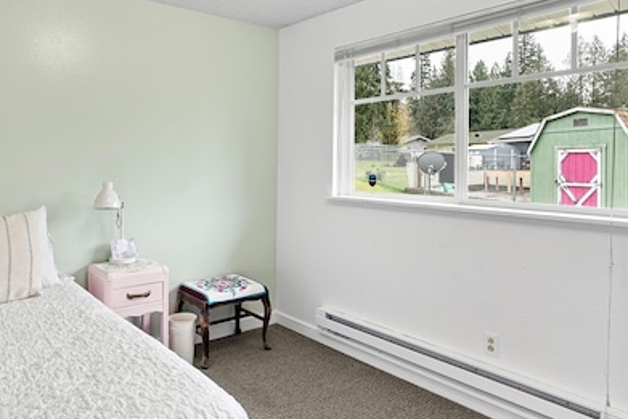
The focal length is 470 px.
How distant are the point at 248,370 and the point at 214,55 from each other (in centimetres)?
223

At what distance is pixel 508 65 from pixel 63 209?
8.97 feet

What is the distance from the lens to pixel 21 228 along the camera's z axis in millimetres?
2380

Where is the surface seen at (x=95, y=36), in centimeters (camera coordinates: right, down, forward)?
(-140, -111, 282)

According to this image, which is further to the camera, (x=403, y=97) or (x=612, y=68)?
(x=403, y=97)

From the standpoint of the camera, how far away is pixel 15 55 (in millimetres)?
2537

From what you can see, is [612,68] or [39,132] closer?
[612,68]

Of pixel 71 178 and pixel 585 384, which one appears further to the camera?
pixel 71 178

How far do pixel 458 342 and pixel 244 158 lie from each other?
6.52ft

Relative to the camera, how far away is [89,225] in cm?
291

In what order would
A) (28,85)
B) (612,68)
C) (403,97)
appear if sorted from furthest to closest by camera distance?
1. (403,97)
2. (28,85)
3. (612,68)

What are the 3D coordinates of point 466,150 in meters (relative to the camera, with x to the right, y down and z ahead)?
(0.88, -0.36, 2.78)

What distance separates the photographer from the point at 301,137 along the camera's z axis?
364cm

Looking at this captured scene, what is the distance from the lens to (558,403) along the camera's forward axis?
2341 mm

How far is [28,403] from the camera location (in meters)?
1.38

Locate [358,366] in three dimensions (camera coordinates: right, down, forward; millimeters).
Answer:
(276, 1002, 3160)

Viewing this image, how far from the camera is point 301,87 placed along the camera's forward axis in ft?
11.8

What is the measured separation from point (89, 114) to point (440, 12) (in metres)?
2.24

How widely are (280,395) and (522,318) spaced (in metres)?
1.37

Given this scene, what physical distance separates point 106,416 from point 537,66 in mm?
2477

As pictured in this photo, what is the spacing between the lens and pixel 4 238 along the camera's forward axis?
7.54 ft

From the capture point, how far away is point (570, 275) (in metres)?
2.32

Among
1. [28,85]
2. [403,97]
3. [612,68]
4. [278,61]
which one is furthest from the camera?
[278,61]
